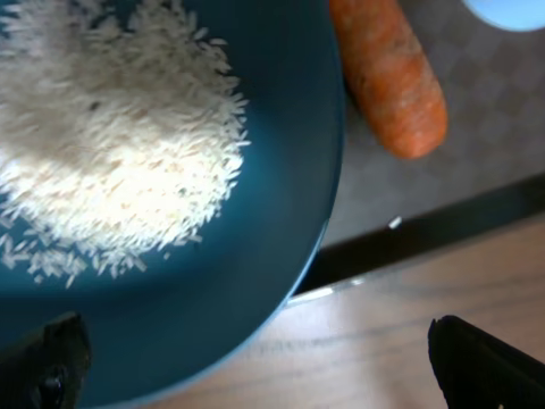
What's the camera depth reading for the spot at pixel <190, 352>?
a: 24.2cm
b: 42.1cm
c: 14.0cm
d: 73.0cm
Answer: c
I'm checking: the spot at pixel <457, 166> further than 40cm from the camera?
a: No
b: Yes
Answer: a
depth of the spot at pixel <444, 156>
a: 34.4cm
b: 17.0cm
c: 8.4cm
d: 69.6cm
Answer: b
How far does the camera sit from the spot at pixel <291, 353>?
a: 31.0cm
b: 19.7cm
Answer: b
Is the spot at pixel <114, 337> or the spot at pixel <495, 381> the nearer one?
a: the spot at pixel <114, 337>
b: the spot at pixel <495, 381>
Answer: b
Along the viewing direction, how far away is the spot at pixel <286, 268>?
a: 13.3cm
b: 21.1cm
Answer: a
